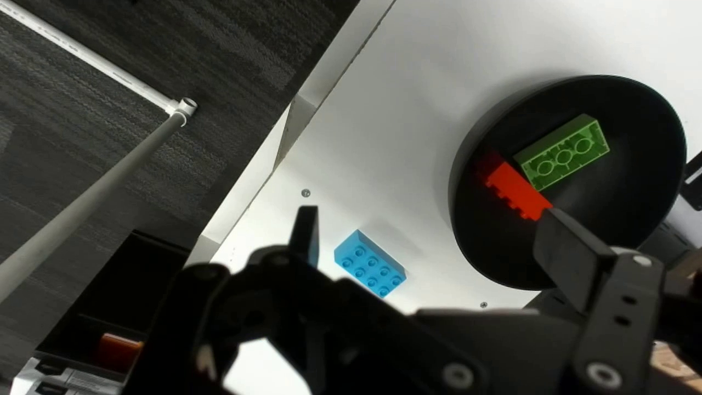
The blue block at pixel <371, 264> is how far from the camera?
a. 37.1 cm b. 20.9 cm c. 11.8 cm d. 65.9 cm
a

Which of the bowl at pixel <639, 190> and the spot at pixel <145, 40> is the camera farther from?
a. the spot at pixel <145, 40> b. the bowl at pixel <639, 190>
a

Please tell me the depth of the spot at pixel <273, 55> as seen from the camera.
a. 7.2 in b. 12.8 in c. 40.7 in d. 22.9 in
c

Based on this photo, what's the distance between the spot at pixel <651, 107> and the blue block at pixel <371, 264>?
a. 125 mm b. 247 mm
b

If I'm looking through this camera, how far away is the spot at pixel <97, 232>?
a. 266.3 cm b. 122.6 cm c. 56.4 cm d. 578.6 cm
b

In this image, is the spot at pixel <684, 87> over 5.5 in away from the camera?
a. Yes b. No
a

